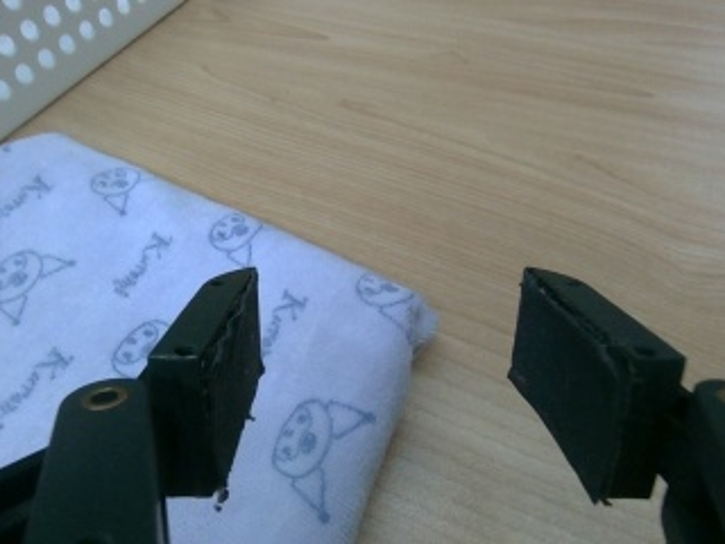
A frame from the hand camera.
Question: Quick sanity check: the cloth @ column 37, row 282 more than 0.1m out from the camera? Reply YES or NO.
Answer: YES.

Question: What's the z-distance of the spot at column 429, row 456 from the camera? Roughly is fine.
Answer: ~0.15m.

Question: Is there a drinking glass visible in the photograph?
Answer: No, there is no drinking glass visible in the photograph.

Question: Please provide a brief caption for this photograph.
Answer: Robotic gripper above a tabletop

Question: Depth to the spot at column 658, row 311, please. Roughly is fine.
Answer: ~0.17m.

Question: Measure the straight-line distance from the cloth @ column 37, row 282 to the spot at column 658, row 311. Roughly is fine.
Answer: ~0.21m.

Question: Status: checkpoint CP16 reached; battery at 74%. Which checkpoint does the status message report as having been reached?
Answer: The status message reports that checkpoint CP16 has been reached.

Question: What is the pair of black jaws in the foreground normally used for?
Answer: Grasping and holding objects

